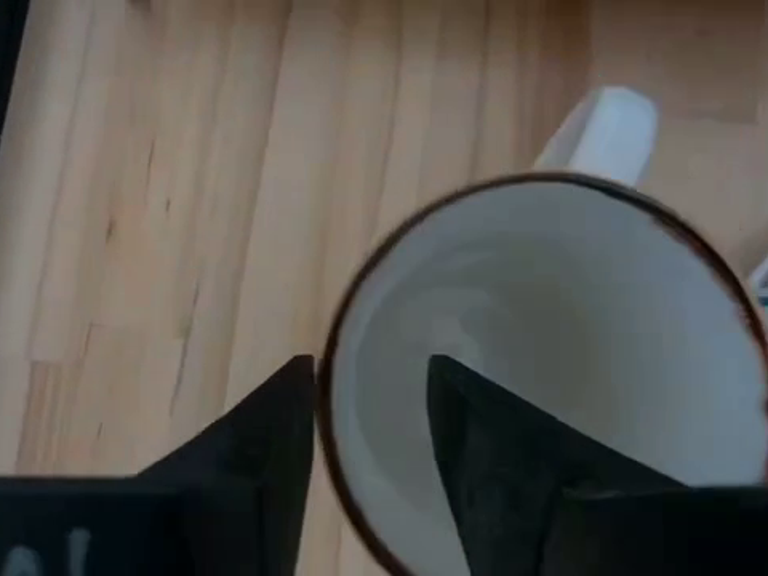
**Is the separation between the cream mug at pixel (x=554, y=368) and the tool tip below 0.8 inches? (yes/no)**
No

